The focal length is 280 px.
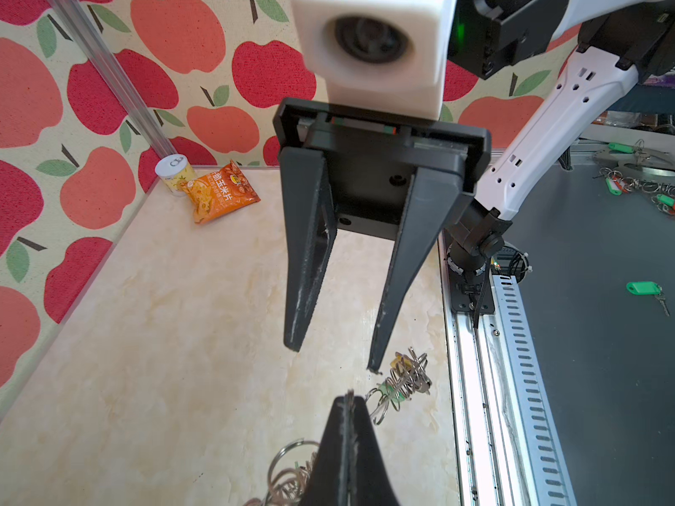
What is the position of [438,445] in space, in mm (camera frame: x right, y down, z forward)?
(138, 244, 384)

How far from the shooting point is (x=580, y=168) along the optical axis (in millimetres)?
614

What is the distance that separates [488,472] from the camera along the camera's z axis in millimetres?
363

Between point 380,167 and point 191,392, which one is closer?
point 380,167

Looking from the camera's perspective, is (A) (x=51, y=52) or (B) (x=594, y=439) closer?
(B) (x=594, y=439)

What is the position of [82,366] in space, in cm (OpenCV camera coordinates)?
(-44.0, 18.3, 51.2)

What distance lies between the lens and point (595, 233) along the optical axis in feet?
1.715

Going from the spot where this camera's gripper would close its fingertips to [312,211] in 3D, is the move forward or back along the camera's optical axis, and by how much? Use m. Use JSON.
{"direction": "forward", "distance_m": 0.025}

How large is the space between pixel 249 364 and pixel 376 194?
421 mm

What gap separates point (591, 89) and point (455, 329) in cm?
34.3

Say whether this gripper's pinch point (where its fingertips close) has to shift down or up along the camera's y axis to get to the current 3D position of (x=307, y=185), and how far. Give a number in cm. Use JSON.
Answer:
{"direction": "up", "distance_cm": 7.6}

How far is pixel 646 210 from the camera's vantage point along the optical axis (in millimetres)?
536

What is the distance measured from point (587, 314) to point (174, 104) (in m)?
0.961

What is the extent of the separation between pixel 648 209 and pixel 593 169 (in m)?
0.125

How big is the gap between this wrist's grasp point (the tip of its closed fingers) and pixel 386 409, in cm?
36.6

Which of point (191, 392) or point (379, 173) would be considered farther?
point (191, 392)

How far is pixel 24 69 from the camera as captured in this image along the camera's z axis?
20.60 inches

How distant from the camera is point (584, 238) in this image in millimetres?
521

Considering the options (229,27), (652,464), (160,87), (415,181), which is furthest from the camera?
(160,87)

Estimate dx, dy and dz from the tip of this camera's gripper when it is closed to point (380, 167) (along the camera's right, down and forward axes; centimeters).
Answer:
(1.6, -8.4, 2.8)

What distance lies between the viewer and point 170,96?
0.701 metres

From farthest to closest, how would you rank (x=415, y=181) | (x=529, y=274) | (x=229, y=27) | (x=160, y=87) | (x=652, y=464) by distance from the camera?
1. (x=160, y=87)
2. (x=229, y=27)
3. (x=529, y=274)
4. (x=652, y=464)
5. (x=415, y=181)

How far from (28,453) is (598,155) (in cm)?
118.5

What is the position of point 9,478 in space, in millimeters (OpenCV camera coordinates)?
(-471, 304, 432)

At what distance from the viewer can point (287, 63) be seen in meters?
0.596

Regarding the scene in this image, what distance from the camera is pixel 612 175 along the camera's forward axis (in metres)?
0.585

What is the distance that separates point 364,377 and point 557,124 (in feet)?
1.339
